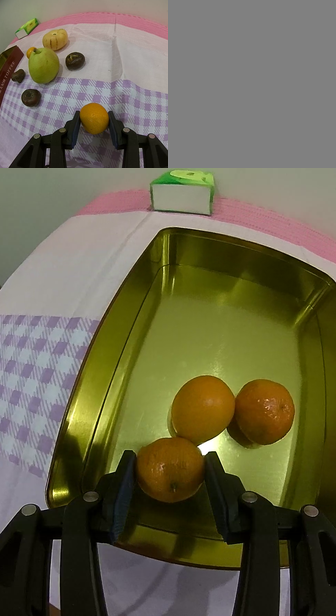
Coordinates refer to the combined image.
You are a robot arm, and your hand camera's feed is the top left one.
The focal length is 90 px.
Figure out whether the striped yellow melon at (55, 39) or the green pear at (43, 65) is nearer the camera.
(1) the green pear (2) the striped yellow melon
(1)
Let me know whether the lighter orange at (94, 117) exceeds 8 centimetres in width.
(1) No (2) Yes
(1)
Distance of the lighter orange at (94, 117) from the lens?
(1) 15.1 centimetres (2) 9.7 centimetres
(2)
